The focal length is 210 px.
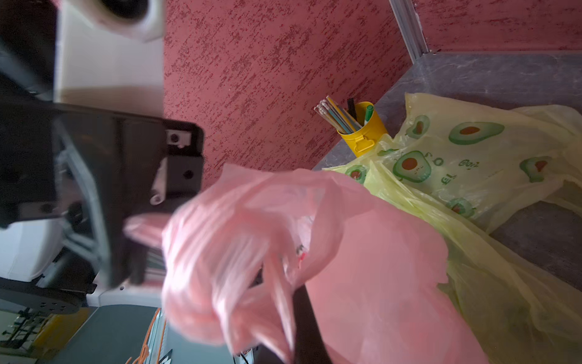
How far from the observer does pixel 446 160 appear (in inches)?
14.97

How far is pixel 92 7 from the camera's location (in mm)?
87

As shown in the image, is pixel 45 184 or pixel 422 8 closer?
pixel 45 184

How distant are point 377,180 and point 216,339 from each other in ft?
1.195

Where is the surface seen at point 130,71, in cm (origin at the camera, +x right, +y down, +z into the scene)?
(-8.5, -5.5, 10.8)

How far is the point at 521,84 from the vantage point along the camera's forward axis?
392mm

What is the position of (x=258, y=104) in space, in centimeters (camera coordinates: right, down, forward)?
(-9.3, -20.5, 58.4)

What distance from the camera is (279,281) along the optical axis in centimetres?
7.4

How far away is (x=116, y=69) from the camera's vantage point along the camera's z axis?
0.343ft

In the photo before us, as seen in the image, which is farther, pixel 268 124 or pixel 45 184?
pixel 268 124

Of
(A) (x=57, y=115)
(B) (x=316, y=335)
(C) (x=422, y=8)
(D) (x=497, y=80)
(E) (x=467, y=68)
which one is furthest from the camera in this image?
(C) (x=422, y=8)

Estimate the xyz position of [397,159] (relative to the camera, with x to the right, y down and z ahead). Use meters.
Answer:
(0.204, -0.041, 0.405)

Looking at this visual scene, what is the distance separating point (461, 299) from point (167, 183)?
37.0cm

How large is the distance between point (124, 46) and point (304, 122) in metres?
0.576

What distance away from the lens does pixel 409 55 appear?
0.656m

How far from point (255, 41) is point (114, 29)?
0.494 m

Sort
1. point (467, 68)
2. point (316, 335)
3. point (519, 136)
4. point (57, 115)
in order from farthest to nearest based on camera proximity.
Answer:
1. point (467, 68)
2. point (519, 136)
3. point (57, 115)
4. point (316, 335)

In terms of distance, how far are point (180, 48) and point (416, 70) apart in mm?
629

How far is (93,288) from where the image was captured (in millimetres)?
327

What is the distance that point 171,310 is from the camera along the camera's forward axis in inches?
2.76

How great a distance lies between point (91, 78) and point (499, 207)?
43.8 centimetres

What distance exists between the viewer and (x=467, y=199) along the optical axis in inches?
12.51

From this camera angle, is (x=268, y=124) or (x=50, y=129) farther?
(x=268, y=124)
